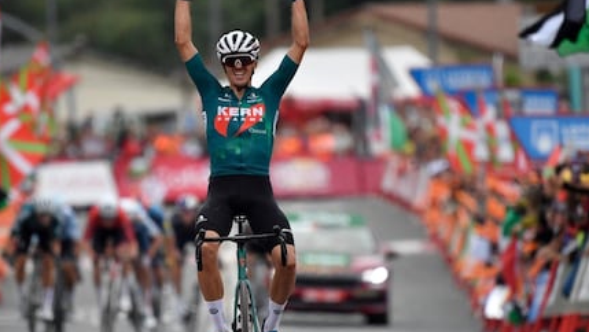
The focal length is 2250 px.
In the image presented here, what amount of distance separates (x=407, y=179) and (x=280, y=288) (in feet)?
125

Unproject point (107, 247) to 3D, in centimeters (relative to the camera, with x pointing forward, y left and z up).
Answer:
(2668, 222, -97)

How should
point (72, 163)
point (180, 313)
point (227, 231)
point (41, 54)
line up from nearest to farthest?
point (227, 231) < point (180, 313) < point (41, 54) < point (72, 163)

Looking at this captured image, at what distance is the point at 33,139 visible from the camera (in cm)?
3586

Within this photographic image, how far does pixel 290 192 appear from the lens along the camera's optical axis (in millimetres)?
56570

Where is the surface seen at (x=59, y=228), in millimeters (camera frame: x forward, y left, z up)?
(25426, 2656, -707)

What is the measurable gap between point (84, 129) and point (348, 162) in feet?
40.5

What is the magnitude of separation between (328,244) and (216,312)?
58.0ft

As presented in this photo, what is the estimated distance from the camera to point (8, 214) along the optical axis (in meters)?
38.7

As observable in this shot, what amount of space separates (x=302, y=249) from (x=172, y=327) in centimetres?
218

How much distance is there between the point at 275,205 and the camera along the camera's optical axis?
1389cm

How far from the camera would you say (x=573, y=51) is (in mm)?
22469

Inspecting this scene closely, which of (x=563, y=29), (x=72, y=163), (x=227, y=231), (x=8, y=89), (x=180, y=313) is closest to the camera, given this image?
(x=227, y=231)

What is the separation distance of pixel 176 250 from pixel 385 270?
3.74 meters

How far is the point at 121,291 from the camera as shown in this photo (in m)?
26.9

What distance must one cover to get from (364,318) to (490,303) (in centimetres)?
476

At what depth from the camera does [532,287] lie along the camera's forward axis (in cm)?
2565

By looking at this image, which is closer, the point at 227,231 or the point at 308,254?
the point at 227,231

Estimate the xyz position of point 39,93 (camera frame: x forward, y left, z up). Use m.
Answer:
(40.70, 4.62, 1.31)

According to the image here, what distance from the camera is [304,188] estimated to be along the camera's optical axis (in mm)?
56642

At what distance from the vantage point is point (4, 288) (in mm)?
40033

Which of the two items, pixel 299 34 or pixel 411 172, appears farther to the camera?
pixel 411 172
